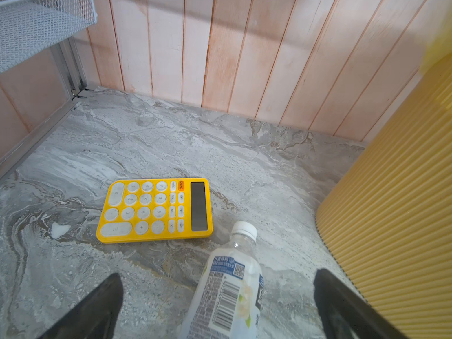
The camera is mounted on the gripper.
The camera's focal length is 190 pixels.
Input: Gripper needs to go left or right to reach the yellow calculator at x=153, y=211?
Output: left
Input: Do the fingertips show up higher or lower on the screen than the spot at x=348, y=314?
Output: higher
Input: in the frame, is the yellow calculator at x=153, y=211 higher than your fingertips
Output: yes
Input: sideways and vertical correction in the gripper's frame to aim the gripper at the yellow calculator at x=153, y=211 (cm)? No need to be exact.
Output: left 8 cm / down 7 cm
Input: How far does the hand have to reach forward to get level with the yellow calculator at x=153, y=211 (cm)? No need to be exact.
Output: about 14 cm
